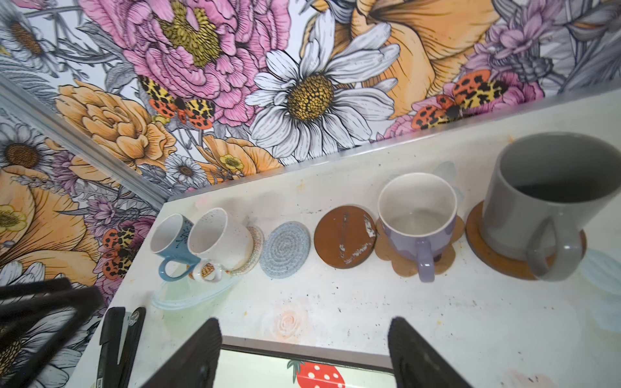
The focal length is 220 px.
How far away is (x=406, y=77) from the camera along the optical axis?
38.7cm

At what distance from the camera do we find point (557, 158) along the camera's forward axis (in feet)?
0.70

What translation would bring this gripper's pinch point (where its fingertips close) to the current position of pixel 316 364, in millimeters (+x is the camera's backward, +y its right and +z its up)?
(-193, 17, -146)

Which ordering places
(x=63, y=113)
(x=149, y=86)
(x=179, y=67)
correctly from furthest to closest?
(x=63, y=113) > (x=149, y=86) > (x=179, y=67)

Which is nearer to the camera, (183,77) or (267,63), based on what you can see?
(267,63)

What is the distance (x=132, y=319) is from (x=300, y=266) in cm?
41.4

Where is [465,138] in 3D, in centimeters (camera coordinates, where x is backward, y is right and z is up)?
(-38.9, 28.9, 11.3)

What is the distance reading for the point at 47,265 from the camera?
1.717 ft

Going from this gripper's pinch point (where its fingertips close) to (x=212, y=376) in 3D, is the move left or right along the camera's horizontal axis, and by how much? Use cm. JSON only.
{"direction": "left", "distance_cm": 3.5}

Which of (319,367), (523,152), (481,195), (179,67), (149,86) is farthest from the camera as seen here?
(149,86)

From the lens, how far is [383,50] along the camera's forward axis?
35.9 centimetres

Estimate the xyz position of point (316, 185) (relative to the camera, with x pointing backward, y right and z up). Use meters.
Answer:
(-0.484, 0.028, 0.041)

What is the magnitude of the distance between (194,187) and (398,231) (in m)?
0.69

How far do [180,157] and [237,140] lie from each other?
0.21 m

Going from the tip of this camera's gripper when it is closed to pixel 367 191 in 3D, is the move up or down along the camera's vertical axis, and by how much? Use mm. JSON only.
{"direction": "up", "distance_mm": 75}

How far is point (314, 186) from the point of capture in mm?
486

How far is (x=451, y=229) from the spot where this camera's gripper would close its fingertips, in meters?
0.23

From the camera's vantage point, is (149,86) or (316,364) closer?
(316,364)

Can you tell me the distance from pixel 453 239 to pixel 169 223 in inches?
20.46

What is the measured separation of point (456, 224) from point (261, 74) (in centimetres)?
40.9

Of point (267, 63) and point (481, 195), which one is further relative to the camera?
point (267, 63)

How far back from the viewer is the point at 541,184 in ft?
0.79

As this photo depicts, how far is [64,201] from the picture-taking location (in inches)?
22.38

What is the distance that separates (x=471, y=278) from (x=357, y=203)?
19.7 centimetres

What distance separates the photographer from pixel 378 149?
462 millimetres

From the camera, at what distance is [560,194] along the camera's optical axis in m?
0.24

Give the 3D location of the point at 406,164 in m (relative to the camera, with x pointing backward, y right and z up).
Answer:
(-0.412, 0.194, 0.072)
